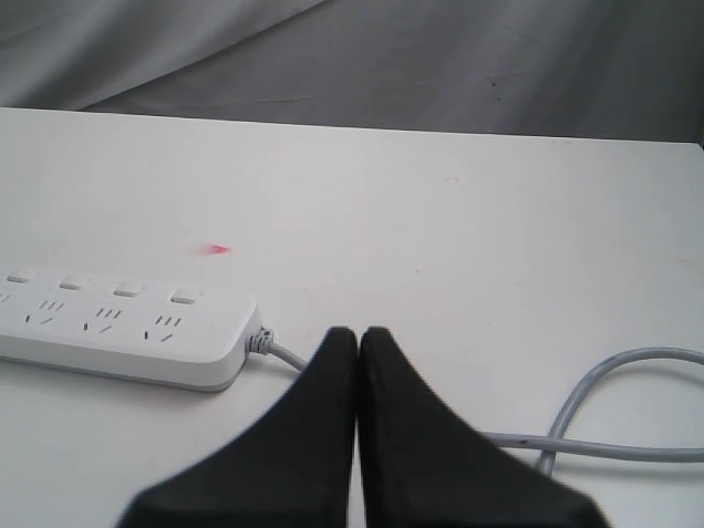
### Is the point at <236, 327> more in the foreground than the point at <573, 240>?
(A) No
(B) Yes
B

### Is the point at <391, 44> more in the foreground than the point at <639, 341>?
(A) Yes
(B) No
B

### Is the point at <417, 259> more in the foreground than the point at <130, 96>?
(A) Yes
(B) No
A

### Check whether the distance from the camera to the point at <666, 252> is below 20 cm.
(A) No
(B) Yes
A

### What's the as-the-crow-flies distance from the point at <236, 327> to the point at <130, 96>?
(A) 53.2 cm
(B) 108.1 cm
B

### How far does the point at <666, 252> sit from the point at <639, 341>?
(A) 12.4 cm
(B) 22.2 cm
(C) 7.0 cm
A

